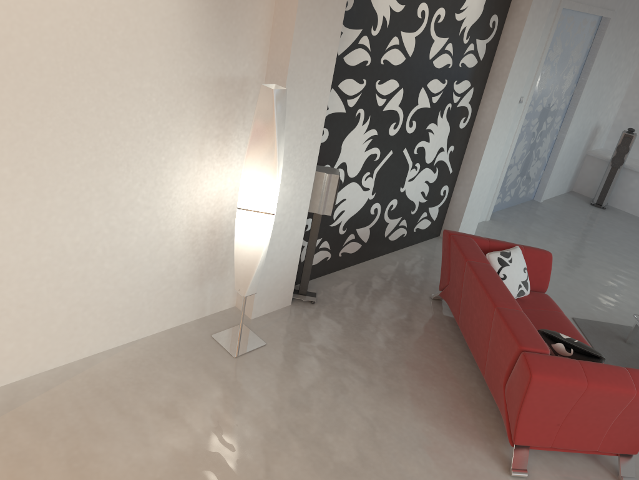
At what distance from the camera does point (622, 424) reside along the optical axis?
10.6 feet

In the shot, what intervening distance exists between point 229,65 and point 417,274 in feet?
9.20

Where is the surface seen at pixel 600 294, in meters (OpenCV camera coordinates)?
(2.83, 0.55, 5.56)

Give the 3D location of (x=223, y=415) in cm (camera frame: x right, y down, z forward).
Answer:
(-57, 103, 325)

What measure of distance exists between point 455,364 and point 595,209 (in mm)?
5107

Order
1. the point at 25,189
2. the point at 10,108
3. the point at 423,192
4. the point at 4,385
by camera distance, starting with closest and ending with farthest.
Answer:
the point at 10,108 → the point at 25,189 → the point at 4,385 → the point at 423,192

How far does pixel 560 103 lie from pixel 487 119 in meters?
2.23

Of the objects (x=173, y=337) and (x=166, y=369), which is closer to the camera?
(x=166, y=369)

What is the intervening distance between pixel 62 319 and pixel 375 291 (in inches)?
100

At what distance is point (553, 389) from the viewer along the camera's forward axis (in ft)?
9.92

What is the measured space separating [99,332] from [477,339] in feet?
8.18

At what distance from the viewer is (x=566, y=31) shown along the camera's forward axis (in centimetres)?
633

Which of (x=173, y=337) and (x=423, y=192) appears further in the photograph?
(x=423, y=192)

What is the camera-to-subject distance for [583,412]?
125 inches

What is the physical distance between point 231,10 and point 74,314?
78.0 inches

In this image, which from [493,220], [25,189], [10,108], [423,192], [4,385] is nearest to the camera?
[10,108]

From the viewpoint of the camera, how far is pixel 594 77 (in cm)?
726

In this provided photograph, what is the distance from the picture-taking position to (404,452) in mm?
3238

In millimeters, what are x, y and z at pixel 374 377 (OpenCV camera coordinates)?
(374, 943, 3793)

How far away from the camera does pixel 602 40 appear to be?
6.88 meters

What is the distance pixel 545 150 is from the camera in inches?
292

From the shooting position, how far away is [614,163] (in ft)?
25.7

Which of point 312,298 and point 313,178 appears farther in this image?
point 312,298
